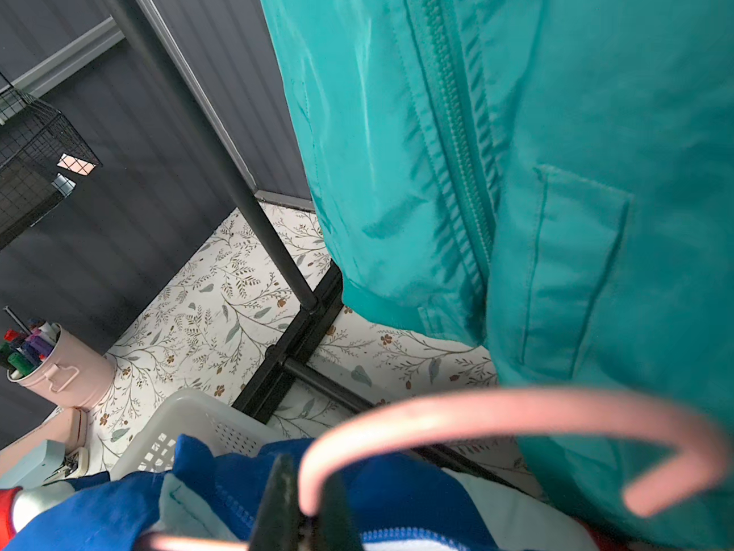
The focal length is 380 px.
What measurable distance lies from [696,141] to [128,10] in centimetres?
34.0

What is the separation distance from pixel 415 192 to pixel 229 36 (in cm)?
51.9

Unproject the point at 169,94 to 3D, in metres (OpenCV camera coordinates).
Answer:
(-0.170, -0.145, 0.302)

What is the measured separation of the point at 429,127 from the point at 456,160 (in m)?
0.024

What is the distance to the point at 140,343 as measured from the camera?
2.053ft

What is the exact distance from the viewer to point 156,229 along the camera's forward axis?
0.712m

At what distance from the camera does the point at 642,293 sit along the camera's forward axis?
12.9 centimetres

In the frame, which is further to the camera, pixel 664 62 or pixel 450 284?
pixel 450 284

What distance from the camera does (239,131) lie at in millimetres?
727

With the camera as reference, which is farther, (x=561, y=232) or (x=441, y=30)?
(x=441, y=30)

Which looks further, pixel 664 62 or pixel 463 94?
pixel 463 94

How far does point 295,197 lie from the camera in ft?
2.555

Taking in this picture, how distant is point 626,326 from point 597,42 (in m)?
0.091

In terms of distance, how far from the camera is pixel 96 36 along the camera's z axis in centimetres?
54.0

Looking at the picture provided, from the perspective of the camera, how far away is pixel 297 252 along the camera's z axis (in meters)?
0.651

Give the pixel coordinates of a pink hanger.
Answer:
[489, 410]

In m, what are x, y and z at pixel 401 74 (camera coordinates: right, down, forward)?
(0.014, -0.081, 0.166)

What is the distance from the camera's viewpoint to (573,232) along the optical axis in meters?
0.127
